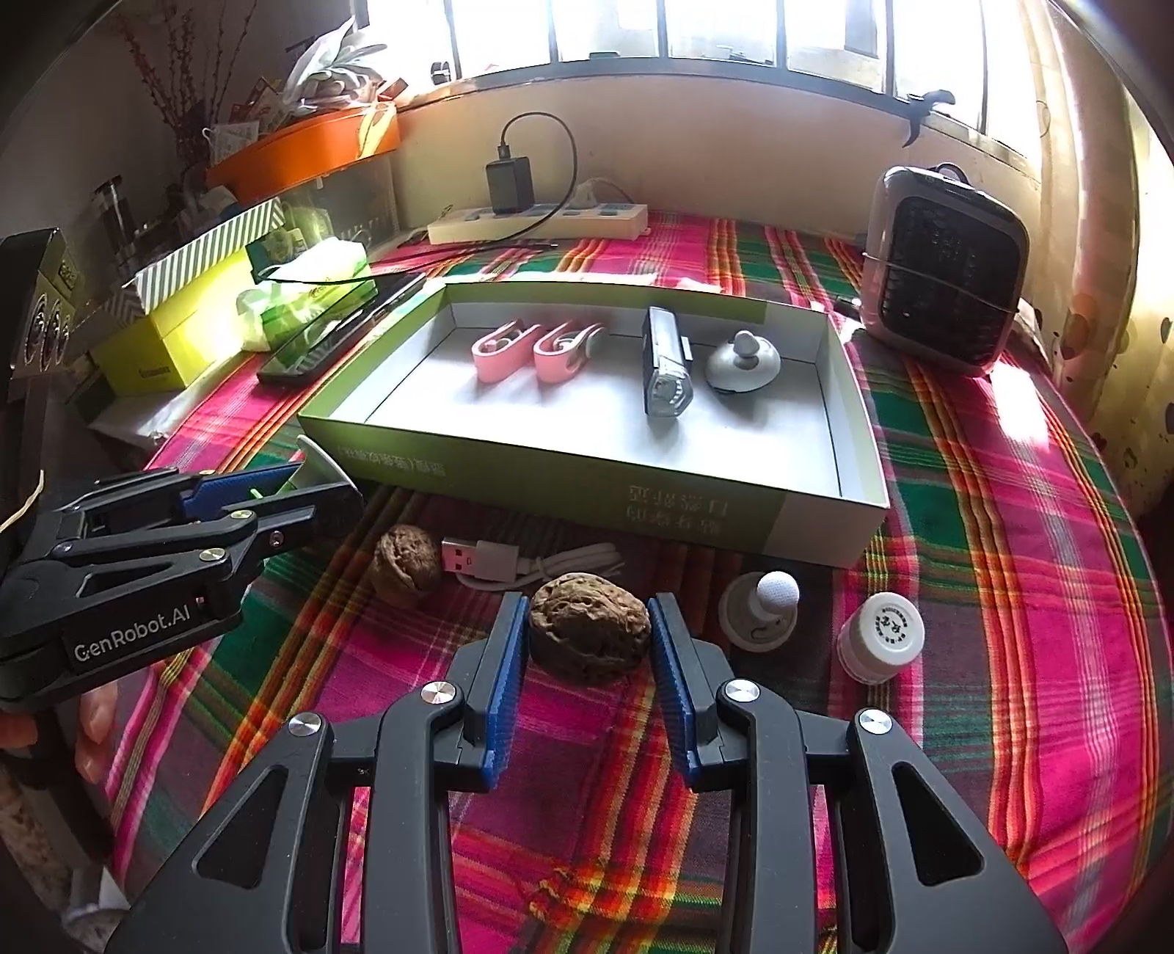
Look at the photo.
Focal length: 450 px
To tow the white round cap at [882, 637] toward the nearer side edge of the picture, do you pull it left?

No.

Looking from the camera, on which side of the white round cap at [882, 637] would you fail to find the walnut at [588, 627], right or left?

Right.

